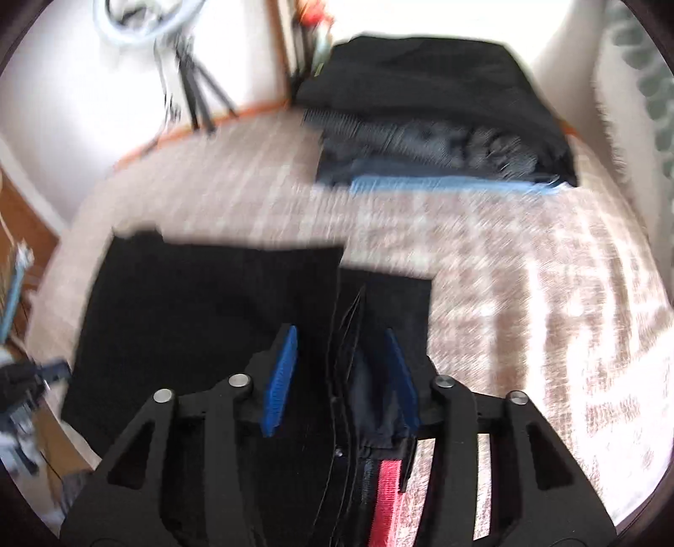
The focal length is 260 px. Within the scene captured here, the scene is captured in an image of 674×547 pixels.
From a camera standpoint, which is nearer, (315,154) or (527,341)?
(527,341)

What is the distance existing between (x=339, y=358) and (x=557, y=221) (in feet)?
0.676

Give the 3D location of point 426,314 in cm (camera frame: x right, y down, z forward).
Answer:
(5.3, 2.9, 14.7)

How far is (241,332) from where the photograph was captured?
163mm

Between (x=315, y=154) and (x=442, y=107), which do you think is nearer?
(x=442, y=107)

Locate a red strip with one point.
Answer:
(388, 497)

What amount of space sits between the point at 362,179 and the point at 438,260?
92 mm

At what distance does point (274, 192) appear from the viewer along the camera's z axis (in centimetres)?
24.2

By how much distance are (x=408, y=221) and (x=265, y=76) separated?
39.8 cm

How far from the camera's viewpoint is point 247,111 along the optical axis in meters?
0.419

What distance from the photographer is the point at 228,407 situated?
0.061 m

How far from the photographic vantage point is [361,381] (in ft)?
0.428

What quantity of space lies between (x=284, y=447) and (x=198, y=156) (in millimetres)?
408

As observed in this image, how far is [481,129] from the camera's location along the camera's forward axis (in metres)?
0.132

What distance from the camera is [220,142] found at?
1.148ft

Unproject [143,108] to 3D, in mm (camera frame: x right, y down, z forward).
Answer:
(-458, -370, 393)

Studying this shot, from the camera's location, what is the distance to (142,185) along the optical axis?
1.180 feet

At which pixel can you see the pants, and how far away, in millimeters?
[211,303], 179 millimeters

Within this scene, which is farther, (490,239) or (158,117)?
(158,117)
